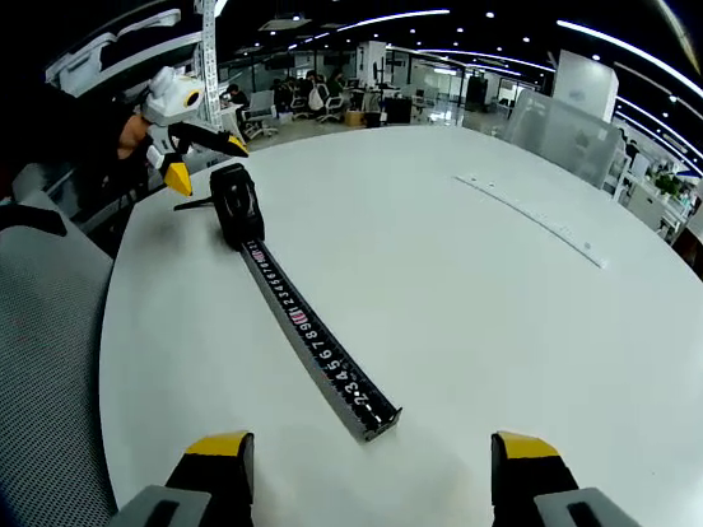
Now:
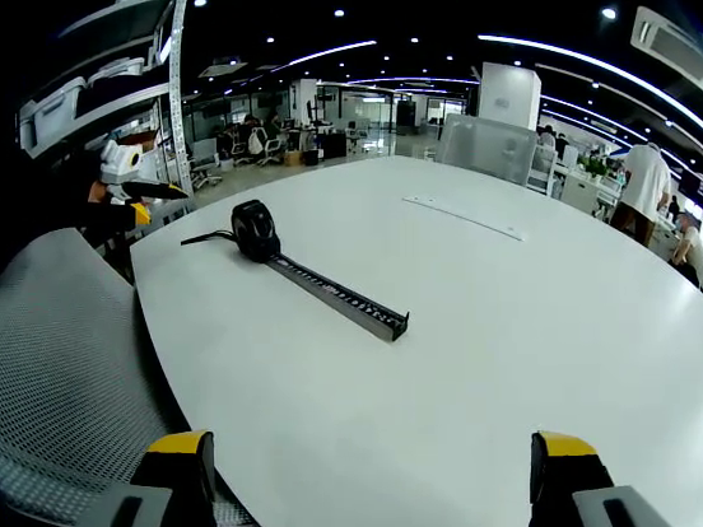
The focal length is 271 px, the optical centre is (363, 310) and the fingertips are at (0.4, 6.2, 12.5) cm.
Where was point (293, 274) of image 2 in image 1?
[260, 272]
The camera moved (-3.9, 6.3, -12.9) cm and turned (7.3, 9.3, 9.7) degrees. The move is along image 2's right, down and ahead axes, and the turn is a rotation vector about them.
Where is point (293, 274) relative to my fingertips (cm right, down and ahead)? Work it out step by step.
In image 1: (260, 272)
Lens distortion: small
Without the rotation = (260, 272) rotated by (-7.3, -9.3, -9.7) degrees = (204, 328)
Parallax in x = 204 - 293 = -89 px
Pixels from centre = 204 - 363 = -159 px
Depth = (focal length × move right - pixels from centre × move ahead) / parallax = (271 × (-3.9) - (-159) × (-12.9)) / (-89) = (-1056.9 - 2051.1) / (-89) = -3108 / (-89) = 34.9 cm
Right of the camera ≈ -9.3 cm
Down from the camera ≈ -4.9 cm
Offset = (right, down, depth) - fingertips = (-9.3, -4.9, 34.9) - (0.4, 6.2, 12.5) = (-9.7, -11.1, 22.4) cm
Between the fingers? no
